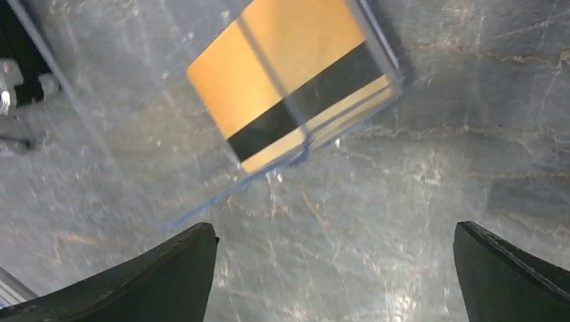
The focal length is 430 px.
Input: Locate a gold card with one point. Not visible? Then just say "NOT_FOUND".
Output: [292, 56]
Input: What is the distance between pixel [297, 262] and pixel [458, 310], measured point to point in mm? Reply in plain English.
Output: ~86 millimetres
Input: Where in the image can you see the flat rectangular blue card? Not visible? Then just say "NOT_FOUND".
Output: NOT_FOUND
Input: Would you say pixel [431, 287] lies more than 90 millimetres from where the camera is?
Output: yes
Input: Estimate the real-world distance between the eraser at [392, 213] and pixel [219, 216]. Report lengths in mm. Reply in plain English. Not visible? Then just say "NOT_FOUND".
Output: NOT_FOUND
